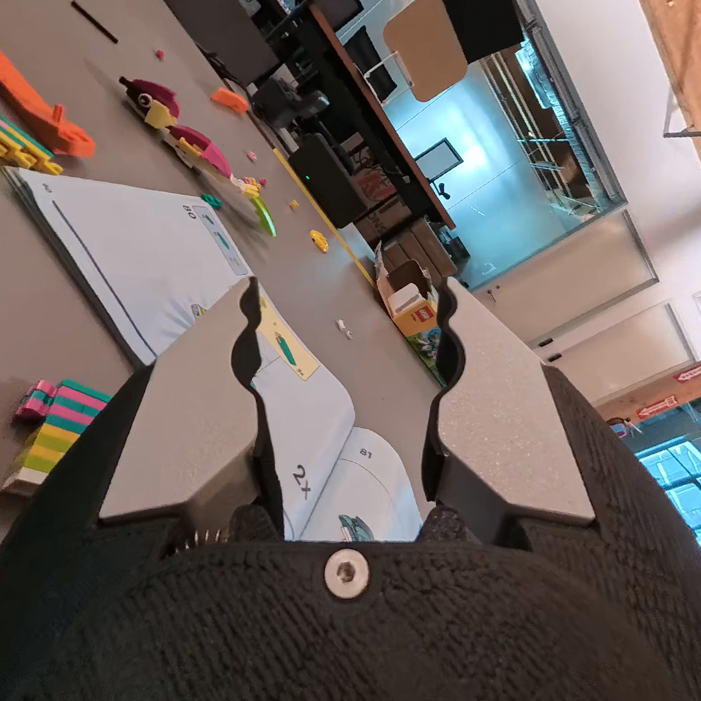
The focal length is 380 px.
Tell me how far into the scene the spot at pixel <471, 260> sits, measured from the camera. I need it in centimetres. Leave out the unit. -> 406.1
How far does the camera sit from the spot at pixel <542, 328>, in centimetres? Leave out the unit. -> 433.8
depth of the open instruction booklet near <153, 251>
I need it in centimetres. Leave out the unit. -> 18.9
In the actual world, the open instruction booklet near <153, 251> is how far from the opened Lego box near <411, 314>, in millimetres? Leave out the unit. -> 408
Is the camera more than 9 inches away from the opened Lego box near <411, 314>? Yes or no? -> Yes
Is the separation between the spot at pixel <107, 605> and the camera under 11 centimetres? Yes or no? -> Yes
